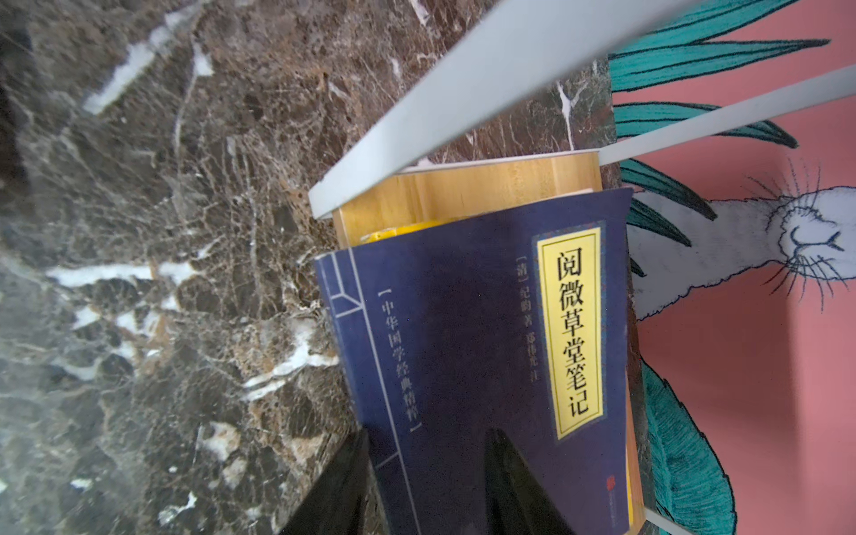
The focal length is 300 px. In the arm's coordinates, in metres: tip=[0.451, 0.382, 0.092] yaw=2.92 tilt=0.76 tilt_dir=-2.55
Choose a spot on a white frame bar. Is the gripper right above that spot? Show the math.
White frame bar: pixel (463, 92)
Spot straight below the gripper: (417, 446)
Gap right in the image ≈ -0.023 m (measured parallel to the ground, though from here the point appears right of the landing spot)
Gap up in the image ≈ 0.074 m
Image right, in the arm's axes = (cos(yaw), sin(yaw)) = (cos(2.92), sin(2.92)) = (-0.976, 0.220)
Image up, in the arm's axes = (-sin(yaw), cos(yaw)) = (-0.220, -0.976)
Move = gap right × image right + gap up × image up = -0.023 × (-0.976, 0.220) + 0.074 × (-0.220, -0.976) = (0.006, -0.077) m
New position = tip + move = (0.451, 0.382) + (0.006, -0.077) = (0.457, 0.305) m
Length of the move = √(0.006² + (-0.077)²) = 0.077 m
Lined up (within 0.02 m)? 0.077 ≥ 0.02, so no
